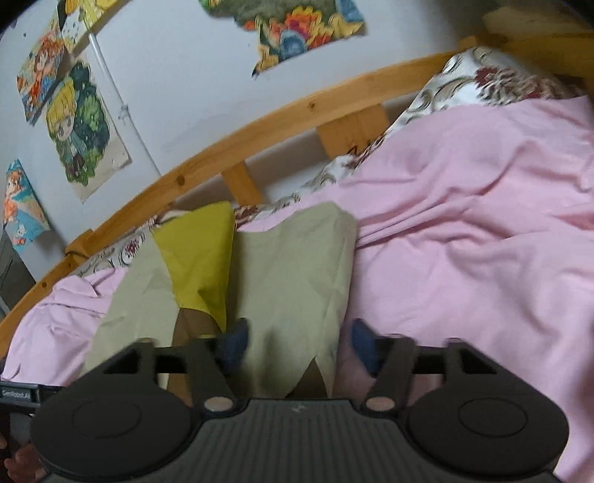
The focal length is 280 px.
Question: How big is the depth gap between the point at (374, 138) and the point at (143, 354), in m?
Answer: 0.320 meters.

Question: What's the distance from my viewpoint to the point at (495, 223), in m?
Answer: 0.156 meters.

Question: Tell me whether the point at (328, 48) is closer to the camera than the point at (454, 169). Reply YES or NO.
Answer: NO.

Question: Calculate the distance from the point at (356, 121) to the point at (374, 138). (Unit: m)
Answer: 0.039 meters.

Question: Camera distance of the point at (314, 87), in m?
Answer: 0.414 meters.

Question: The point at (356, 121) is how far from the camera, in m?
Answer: 0.382 meters.

